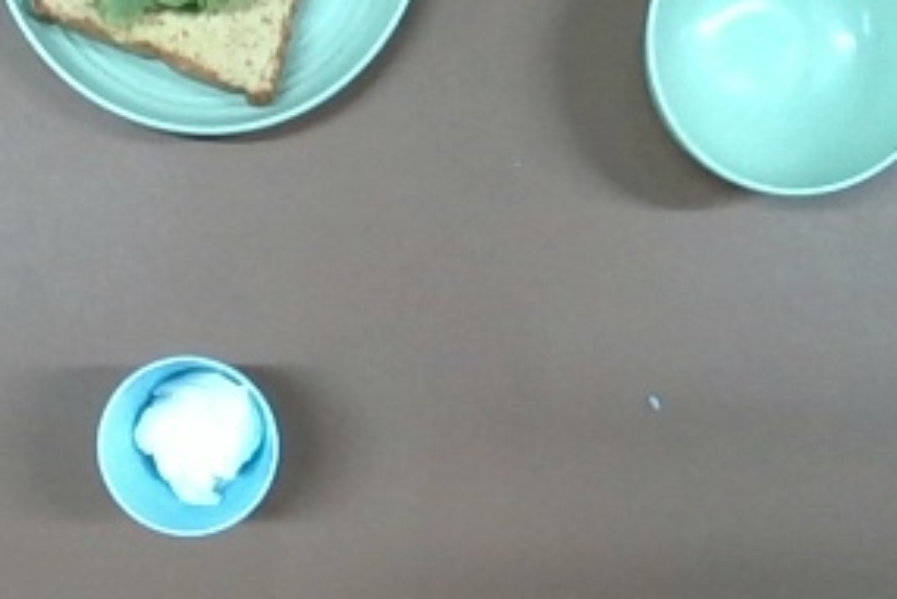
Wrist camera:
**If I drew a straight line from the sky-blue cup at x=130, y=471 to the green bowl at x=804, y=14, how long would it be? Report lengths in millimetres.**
375

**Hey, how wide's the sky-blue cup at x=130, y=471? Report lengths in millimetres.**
81

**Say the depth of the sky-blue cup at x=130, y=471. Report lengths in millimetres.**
556

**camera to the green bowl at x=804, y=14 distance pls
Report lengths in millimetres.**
557

